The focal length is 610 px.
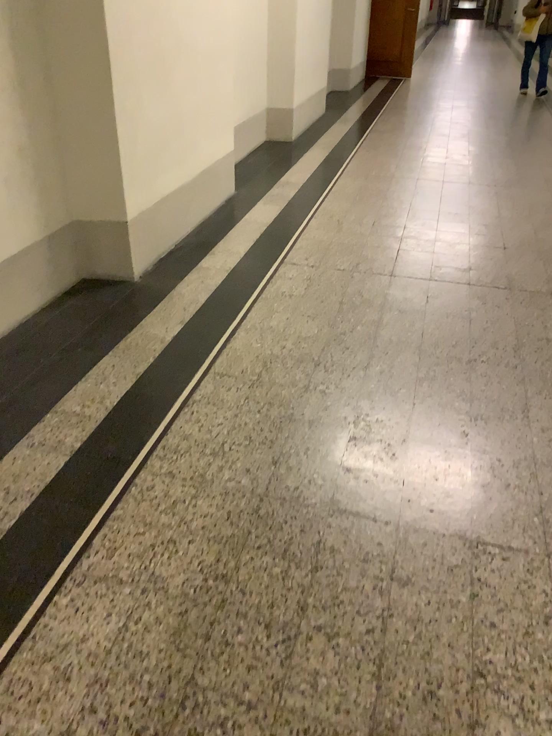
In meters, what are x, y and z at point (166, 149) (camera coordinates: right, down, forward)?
(-0.59, -1.14, 3.31)

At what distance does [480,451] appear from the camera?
205 cm

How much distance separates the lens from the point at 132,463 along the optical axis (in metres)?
1.94

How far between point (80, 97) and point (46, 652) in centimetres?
227

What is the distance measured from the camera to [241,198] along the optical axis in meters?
4.38

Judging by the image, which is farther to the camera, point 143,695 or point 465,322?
point 465,322

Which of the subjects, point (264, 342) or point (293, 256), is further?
point (293, 256)

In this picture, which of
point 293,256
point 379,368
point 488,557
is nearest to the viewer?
point 488,557

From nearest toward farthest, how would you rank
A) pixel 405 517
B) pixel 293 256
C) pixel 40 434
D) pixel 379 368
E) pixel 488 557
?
pixel 488 557 → pixel 405 517 → pixel 40 434 → pixel 379 368 → pixel 293 256

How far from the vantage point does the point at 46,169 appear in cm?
274

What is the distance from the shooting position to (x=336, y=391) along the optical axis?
232cm

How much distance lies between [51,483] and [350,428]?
991mm

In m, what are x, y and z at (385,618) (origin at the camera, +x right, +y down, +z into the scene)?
(0.27, 0.63, 1.49)

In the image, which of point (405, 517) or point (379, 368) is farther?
point (379, 368)

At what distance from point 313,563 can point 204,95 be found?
314 centimetres

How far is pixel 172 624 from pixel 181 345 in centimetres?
133

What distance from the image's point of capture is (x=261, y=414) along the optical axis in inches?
86.0

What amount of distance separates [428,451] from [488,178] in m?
3.66

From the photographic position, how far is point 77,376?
236cm

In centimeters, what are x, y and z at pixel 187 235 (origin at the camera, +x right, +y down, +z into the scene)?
(-54, -76, 374)

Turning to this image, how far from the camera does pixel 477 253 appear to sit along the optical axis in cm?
361

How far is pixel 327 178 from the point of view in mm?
4855

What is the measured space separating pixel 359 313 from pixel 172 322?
0.87 meters
